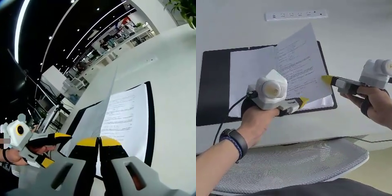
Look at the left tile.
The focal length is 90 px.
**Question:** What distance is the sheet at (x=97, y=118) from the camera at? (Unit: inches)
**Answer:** 13.2 inches

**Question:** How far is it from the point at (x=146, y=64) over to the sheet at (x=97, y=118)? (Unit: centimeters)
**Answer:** 35.3 centimeters

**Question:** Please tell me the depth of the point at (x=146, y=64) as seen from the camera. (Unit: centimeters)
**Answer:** 36.2 centimeters

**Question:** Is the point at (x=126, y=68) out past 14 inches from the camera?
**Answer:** yes

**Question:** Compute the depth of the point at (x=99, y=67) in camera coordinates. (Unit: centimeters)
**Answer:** 269.4 centimeters

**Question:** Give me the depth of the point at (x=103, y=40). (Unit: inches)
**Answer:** 181.5 inches

